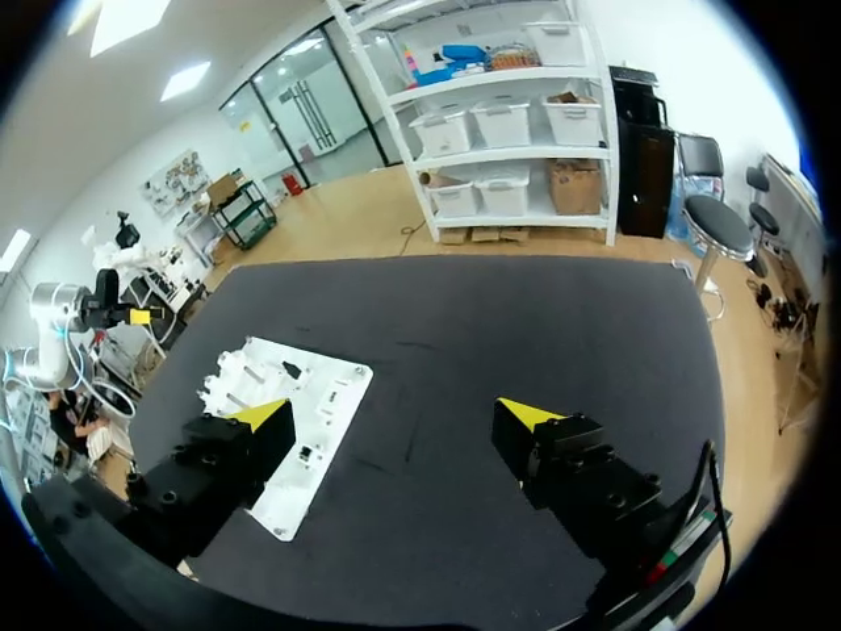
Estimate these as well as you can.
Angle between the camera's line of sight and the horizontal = 46 deg
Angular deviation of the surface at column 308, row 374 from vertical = 88 deg
